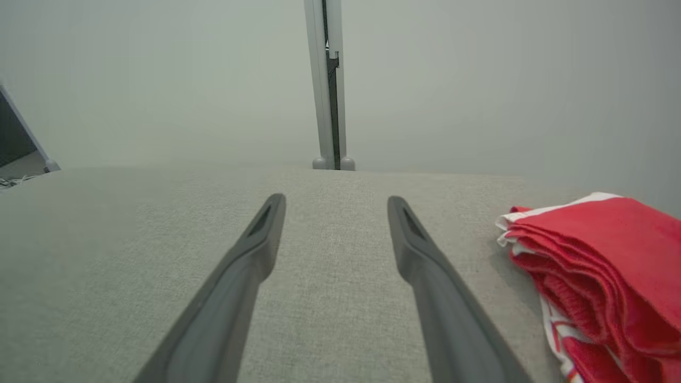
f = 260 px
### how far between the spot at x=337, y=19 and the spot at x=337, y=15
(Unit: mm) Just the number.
9

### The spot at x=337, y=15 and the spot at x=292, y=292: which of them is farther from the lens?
spot at x=337, y=15

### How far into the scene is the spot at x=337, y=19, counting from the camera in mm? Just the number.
544

